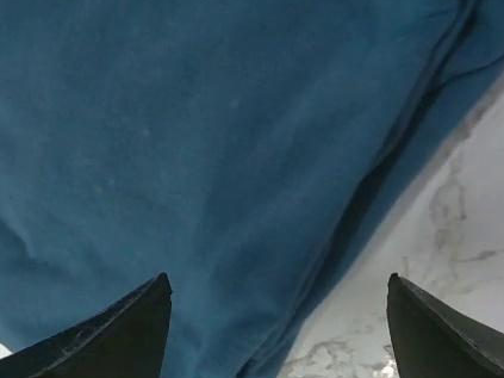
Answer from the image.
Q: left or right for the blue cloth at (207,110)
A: Left.
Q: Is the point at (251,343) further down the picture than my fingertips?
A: Yep.
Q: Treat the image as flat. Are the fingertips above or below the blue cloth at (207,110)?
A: Below.
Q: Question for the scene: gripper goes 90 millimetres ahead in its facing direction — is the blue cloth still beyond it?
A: Nope.
